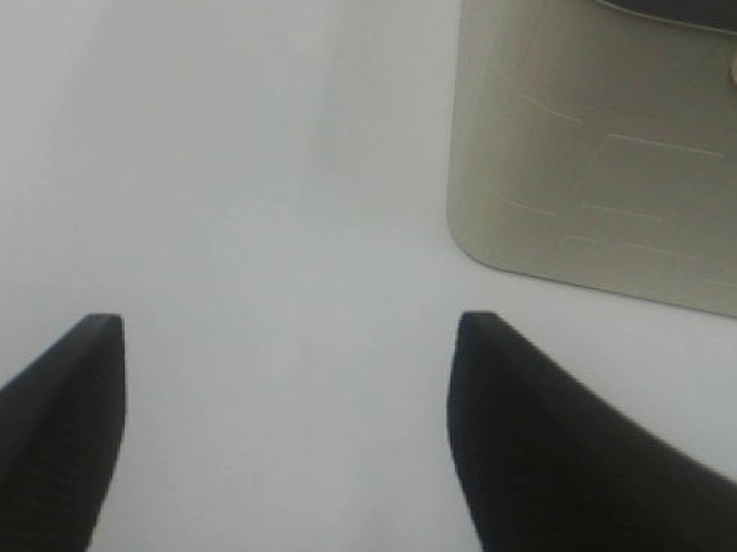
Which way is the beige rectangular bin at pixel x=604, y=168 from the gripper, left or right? right
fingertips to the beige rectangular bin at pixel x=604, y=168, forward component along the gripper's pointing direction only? ~19.4 cm
